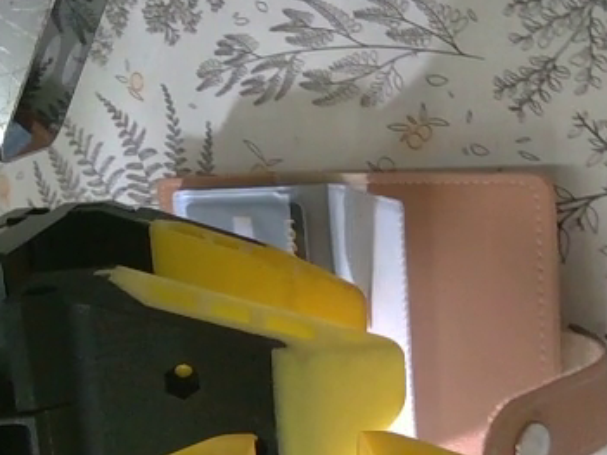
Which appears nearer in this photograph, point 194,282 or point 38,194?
point 194,282

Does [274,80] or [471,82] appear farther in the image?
[274,80]

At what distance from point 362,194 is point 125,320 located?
4.17 inches

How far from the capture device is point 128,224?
17.3 cm

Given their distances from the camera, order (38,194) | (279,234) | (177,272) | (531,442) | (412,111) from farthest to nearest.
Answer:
1. (38,194)
2. (279,234)
3. (412,111)
4. (177,272)
5. (531,442)

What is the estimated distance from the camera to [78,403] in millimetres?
116

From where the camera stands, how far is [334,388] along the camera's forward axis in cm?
12.4

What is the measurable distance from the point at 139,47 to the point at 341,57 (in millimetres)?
99

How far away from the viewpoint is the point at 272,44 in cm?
22.8

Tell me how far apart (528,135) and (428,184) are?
0.097 feet

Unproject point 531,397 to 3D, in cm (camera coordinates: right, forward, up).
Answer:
(4.7, 14.1, -3.5)

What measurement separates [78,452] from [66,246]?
0.191 ft

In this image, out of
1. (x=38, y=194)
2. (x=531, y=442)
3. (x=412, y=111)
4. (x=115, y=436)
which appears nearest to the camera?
(x=115, y=436)

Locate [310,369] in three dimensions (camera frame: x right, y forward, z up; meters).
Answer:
(0.001, 0.119, -0.025)

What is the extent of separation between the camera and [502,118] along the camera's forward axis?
18.4 cm

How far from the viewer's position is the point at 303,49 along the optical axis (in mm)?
220

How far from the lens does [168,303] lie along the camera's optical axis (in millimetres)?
122

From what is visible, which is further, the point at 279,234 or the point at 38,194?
the point at 38,194

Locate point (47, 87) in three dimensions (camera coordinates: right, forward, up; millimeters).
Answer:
(-52, 135, 28)

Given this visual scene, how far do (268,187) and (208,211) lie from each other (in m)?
0.03

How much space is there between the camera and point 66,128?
308 millimetres

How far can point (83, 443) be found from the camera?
4.62 inches

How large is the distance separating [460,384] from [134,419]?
0.10 metres
